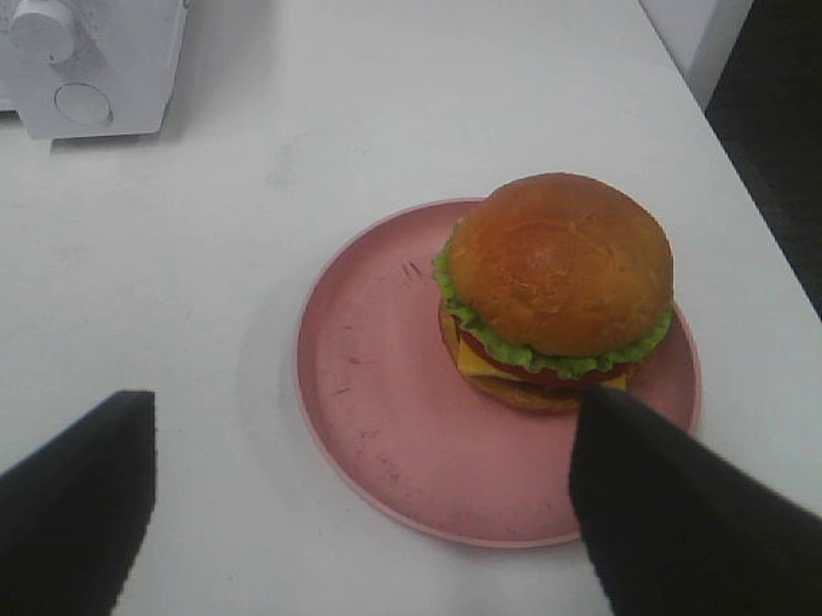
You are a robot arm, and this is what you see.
Checking alignment with the pink plate seen at <379, 395>: does the arm go left or right?
Answer: right
Is the burger seen at <558, 289> on the left or right of the gripper as seen in the photo?
Answer: right
Forward distance along the tool axis, fingertips to the pink plate seen at <379, 395>? (Unit: cm) Number only.
Answer: 22.9
How far is the burger seen at <558, 289> from me, looking through this camera? (Unit: cm) Number only.
Answer: 31.9
